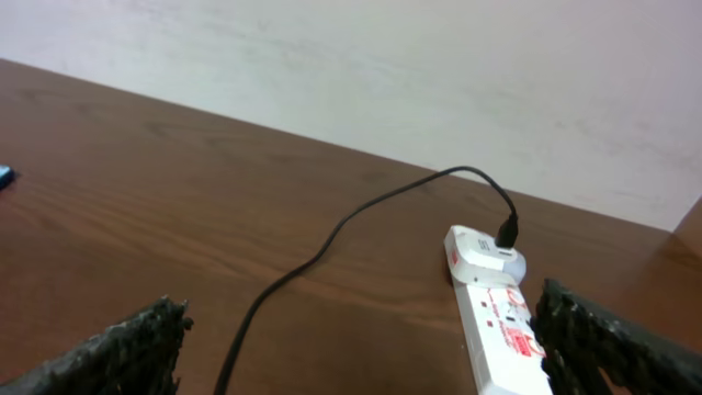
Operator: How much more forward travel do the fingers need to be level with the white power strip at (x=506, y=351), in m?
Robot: 0.128
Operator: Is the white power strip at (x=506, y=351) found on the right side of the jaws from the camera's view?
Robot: yes
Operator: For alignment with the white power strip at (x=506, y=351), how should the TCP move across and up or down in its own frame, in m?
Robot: right by 0.122 / down by 0.152
